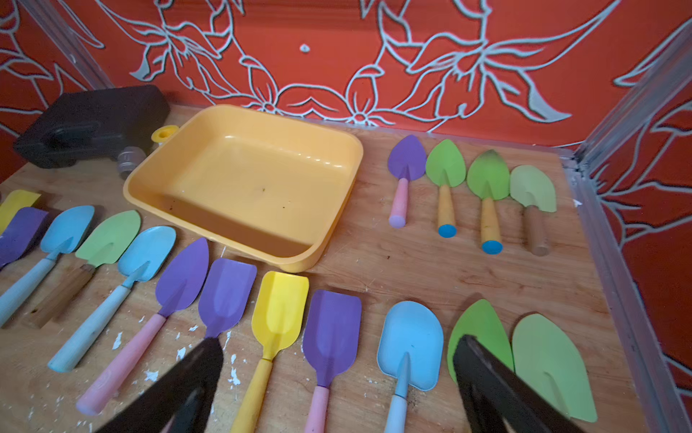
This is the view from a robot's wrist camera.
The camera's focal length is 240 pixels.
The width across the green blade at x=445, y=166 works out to 80 mm.
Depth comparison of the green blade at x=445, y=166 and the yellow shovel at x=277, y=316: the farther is the green blade.
